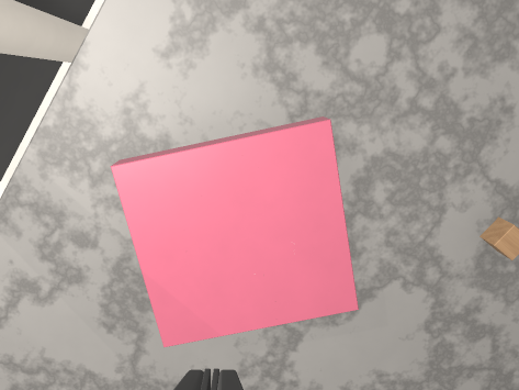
Find the gripper displacement, left-right and up-down in the camera view, that aligns it with the block at (503, 237). (in inches) A rough figure will do.
11 right and 1 up

left or right to line up w/ the point at (20, 200)?
left

what correction lines the end effector up with the point at (316, 143)? horizontal and vertical
(in inches) A rough figure will do.
3 right and 5 up

Gripper aimed at the box at (240, 231), within 0.69 in? Write 1 for yes and 0 for no.
0

Along the direction of approach, how far does the box at (240, 231) lie ahead of the tips in inches? A rough figure will do. Number only.
11

Depth reading at the block at (503, 237) in inches? A rough figure will do. Number only.
18

Would you say the point at (249, 75) is left or right of the gripper?
right

